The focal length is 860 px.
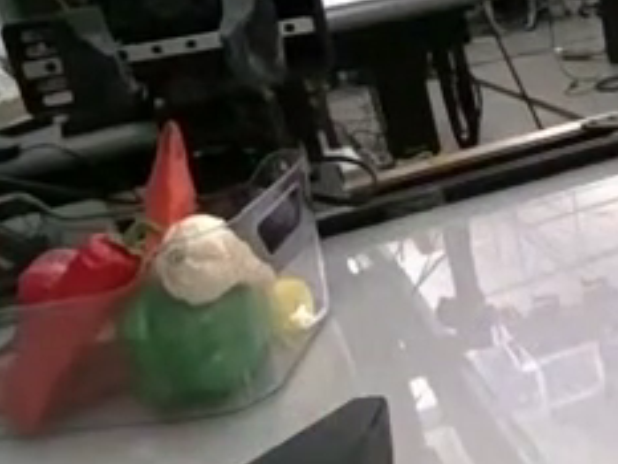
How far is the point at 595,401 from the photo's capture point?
404 mm

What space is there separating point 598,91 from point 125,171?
13.759ft

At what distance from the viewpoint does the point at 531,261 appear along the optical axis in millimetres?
592

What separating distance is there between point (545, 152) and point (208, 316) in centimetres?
43.9

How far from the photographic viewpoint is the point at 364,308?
0.591 meters

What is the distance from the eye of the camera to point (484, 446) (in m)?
0.397

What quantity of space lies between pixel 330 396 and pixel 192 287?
9.4 centimetres

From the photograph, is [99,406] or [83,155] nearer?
[99,406]

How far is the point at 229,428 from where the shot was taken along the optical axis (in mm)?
489

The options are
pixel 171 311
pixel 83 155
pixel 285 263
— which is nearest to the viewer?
pixel 171 311

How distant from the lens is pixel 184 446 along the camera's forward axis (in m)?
0.485

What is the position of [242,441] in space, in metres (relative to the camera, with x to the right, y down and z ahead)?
(-0.034, 0.111, 0.472)

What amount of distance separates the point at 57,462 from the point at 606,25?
5.149m

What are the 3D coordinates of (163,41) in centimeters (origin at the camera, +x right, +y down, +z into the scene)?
(-8.3, -11.4, 56.8)

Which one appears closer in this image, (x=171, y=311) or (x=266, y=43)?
(x=171, y=311)

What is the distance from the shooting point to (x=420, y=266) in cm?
63.8

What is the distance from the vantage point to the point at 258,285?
1.666 ft

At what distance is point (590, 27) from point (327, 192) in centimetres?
500.4

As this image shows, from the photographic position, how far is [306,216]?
0.577 m

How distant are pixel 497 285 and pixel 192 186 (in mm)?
201

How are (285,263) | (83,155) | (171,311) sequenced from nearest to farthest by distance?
1. (171,311)
2. (285,263)
3. (83,155)

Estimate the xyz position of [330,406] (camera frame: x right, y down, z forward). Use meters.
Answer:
(0.012, 0.096, 0.478)
